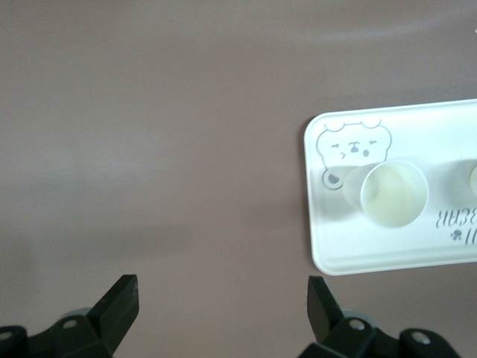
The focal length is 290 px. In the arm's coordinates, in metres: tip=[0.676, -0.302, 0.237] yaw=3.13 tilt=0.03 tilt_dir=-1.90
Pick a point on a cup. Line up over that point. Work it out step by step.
Cup: at (390, 190)
Going straight down, the gripper lands at: (232, 216)
Error right in the image ≈ 0.215 m
Error up in the image ≈ 0.032 m
Image right, in the arm's axes = (cos(yaw), sin(yaw)) = (cos(3.13), sin(3.13)) = (-1.000, 0.012)
Image up, in the arm's axes = (-sin(yaw), cos(yaw)) = (-0.012, -1.000)
Move = error right × image right + error up × image up = 0.215 × (-1.000, 0.012) + 0.032 × (-0.012, -1.000) = (-0.215, -0.029) m
Goal = tip + move = (0.676, -0.302) + (-0.215, -0.029) = (0.461, -0.331) m
Length of the move = √((-0.215)² + (-0.029)²) = 0.217 m
Lined up already (within 0.02 m)? 0.217 ≥ 0.02, so no
